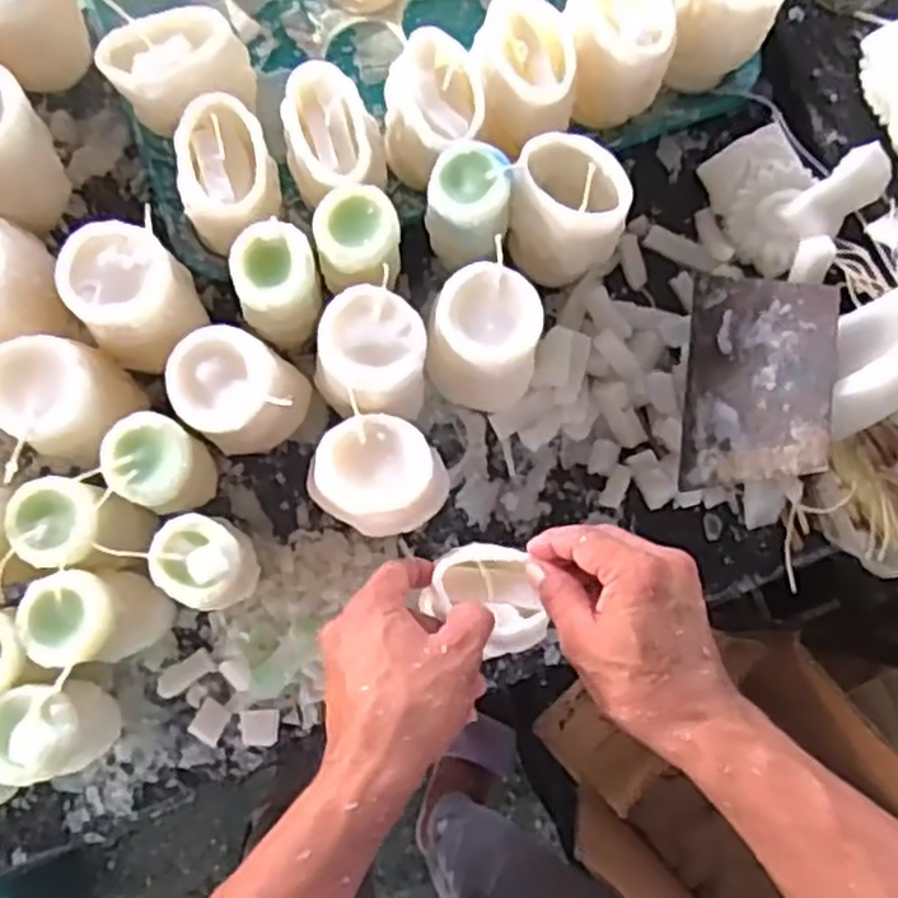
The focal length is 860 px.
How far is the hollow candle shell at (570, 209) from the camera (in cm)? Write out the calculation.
Edge pixels: (565, 132), (565, 286)
Physical span ≈ 10.2 cm
Apparent span = 286 − 132 = 154 px
Depth = focal length × physical span ÷ apparent span = 860 × 10.2 ÷ 154 = 57.0 cm
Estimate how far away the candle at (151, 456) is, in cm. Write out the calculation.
Edge pixels: (99, 464), (215, 465)
Physical span ≈ 7.1 cm
Apparent span = √((215 − 99)² + (465 − 464)²) = 116 px
Depth = focal length × physical span ÷ apparent span = 860 × 7.1 ÷ 116 = 52.6 cm
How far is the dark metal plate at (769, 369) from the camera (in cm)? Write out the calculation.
Edge pixels: (758, 277), (758, 479)
Physical span ≈ 13.1 cm
Apparent span = 479 − 277 = 202 px
Depth = focal length × physical span ÷ apparent span = 860 × 13.1 ÷ 202 = 55.8 cm
